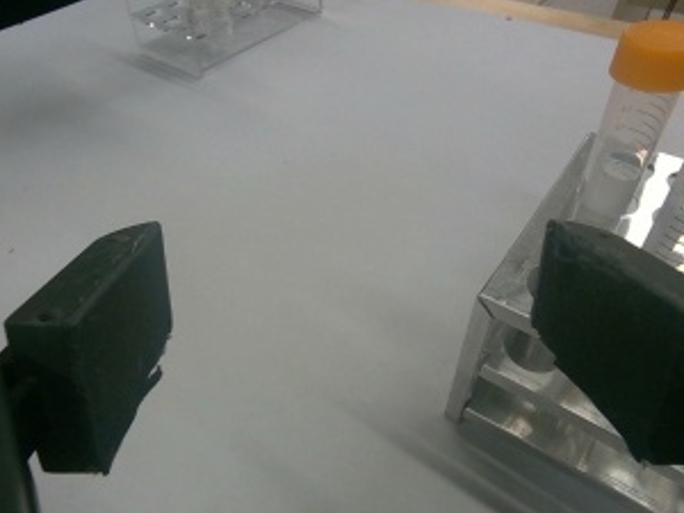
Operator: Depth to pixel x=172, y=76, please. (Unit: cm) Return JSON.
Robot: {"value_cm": 39.0}
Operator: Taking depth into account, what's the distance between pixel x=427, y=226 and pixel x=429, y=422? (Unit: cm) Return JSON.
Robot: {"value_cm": 11.1}
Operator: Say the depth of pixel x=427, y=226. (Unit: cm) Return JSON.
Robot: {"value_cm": 26.8}
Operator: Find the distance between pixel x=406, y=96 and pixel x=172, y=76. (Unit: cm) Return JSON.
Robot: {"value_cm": 18.8}
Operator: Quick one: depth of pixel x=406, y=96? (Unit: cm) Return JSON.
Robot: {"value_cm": 36.2}
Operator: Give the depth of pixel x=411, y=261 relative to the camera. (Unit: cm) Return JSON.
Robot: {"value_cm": 25.1}
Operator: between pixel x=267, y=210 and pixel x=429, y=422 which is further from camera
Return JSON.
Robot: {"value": "pixel x=267, y=210"}
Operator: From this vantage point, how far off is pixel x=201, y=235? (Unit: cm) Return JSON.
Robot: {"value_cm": 26.3}
